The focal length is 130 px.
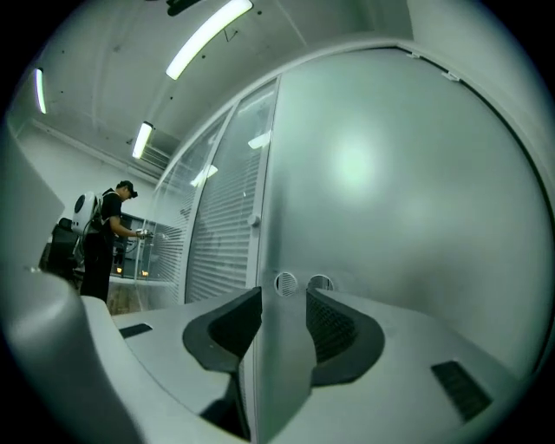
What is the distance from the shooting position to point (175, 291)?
537 millimetres

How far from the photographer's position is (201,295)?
40.5 centimetres

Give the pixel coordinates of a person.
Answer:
(107, 230)
